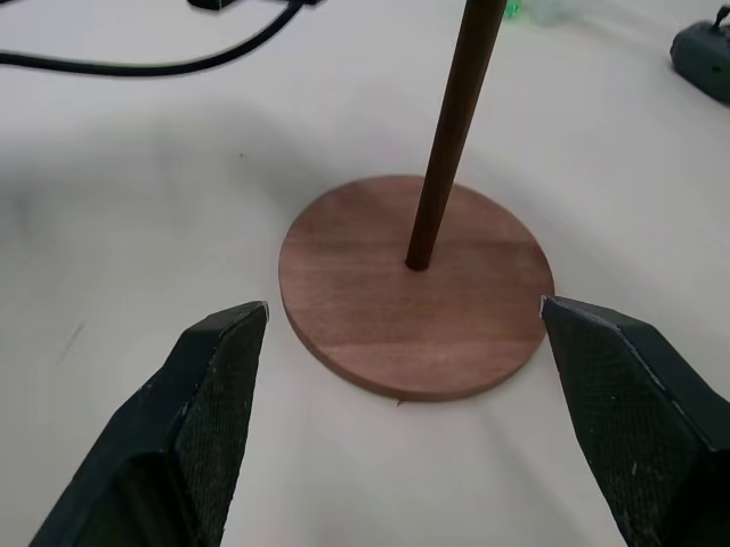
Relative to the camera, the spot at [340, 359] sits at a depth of 0.198 meters.
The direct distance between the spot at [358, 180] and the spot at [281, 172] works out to 0.052 meters.
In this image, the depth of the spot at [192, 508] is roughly 0.061 meters.
